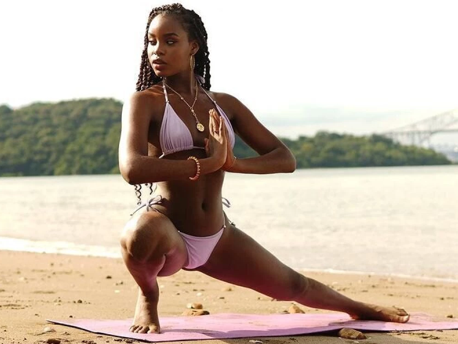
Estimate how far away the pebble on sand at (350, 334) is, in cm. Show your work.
Edges: (338, 334), (366, 337)
True size ≈ 16.3 cm
Apparent size = √((366 - 338)² + (337 - 334)²) = 28 px
Focal length ≈ 880 px
Distance = focal length × true size / apparent size = 880 × 16.3 / 28 = 512.3 cm
